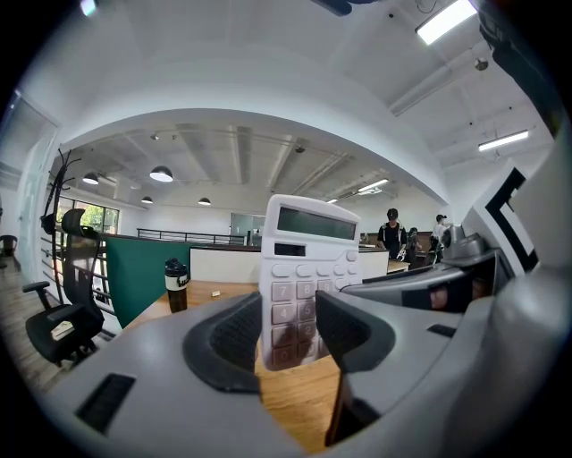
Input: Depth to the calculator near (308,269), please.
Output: 12.1 cm
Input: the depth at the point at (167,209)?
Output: 487.3 cm
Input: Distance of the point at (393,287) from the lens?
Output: 7.5 cm
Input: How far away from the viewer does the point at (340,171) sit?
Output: 407.6 cm
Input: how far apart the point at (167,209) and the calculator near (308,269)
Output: 716.2 cm
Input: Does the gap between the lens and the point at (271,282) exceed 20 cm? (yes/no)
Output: no
